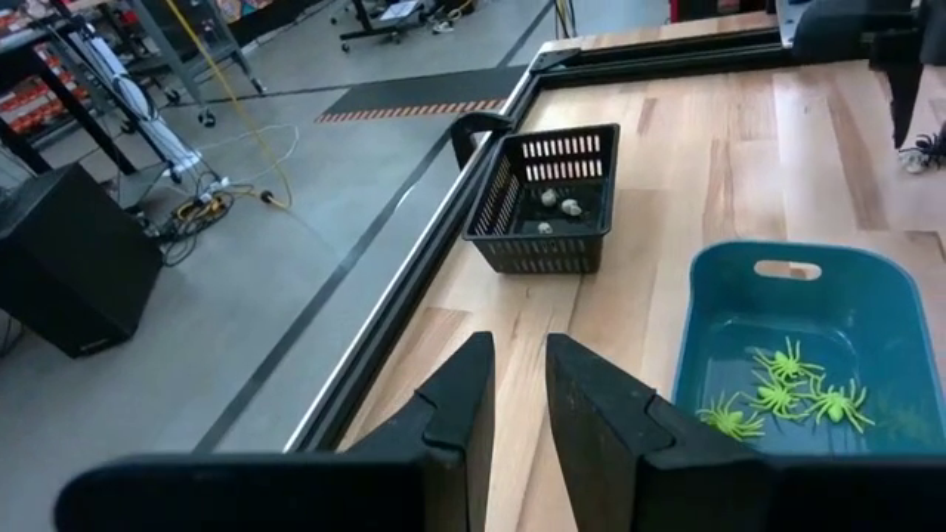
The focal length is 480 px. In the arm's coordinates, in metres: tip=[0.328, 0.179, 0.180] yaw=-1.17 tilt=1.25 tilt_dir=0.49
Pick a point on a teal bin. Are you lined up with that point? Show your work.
Teal bin: at (843, 312)
Where the gripper would land if lowered vertically: below the image
Offset right in the image ≈ 0.163 m
Offset up in the image ≈ 0.124 m
Image right, in the arm's axes = (cos(yaw), sin(yaw)) = (cos(-1.17), sin(-1.17)) = (0.390, -0.921)
Image up, in the arm's axes = (-sin(yaw), cos(yaw)) = (0.921, 0.390)
Move = offset right · image right + offset up · image up = 0.163 · (0.390, -0.921) + 0.124 · (0.921, 0.390) = (0.178, -0.102) m
New position = tip + move = (0.328, 0.179) + (0.178, -0.102) = (0.506, 0.077) m
Distance to move = √(0.178² + (-0.102)²) = 0.205 m
Lined up (within 0.02 m)? 0.205 ≥ 0.02, so no
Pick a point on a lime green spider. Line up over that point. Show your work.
Lime green spider: at (727, 415)
Where the gripper would land if lowered vertically: below the image
Offset right in the image ≈ 0.082 m
Offset up in the image ≈ 0.079 m
Image right, in the arm's axes = (cos(yaw), sin(yaw)) = (cos(-1.17), sin(-1.17)) = (0.390, -0.921)
Image up, in the arm's axes = (-sin(yaw), cos(yaw)) = (0.921, 0.390)
Move = offset right · image right + offset up · image up = 0.082 · (0.390, -0.921) + 0.079 · (0.921, 0.390) = (0.105, -0.045) m
New position = tip + move = (0.328, 0.179) + (0.105, -0.045) = (0.433, 0.134) m
Distance to move = √(0.105² + (-0.045)²) = 0.114 m
Already lined up (within 0.02 m)? 0.114 ≥ 0.02, so no
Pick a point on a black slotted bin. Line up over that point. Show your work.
Black slotted bin: at (563, 160)
Where the gripper would land if lowered vertically: below the image
Offset right in the image ≈ 0.037 m
Offset up in the image ≈ 0.350 m
Image right, in the arm's axes = (cos(yaw), sin(yaw)) = (cos(-1.17), sin(-1.17)) = (0.390, -0.921)
Image up, in the arm's axes = (-sin(yaw), cos(yaw)) = (0.921, 0.390)
Move = offset right · image right + offset up · image up = 0.037 · (0.390, -0.921) + 0.350 · (0.921, 0.390) = (0.337, 0.102) m
New position = tip + move = (0.328, 0.179) + (0.337, 0.102) = (0.665, 0.281) m
Distance to move = √(0.337² + 0.102²) = 0.352 m
Already lined up (within 0.02 m)? 0.352 ≥ 0.02, so no
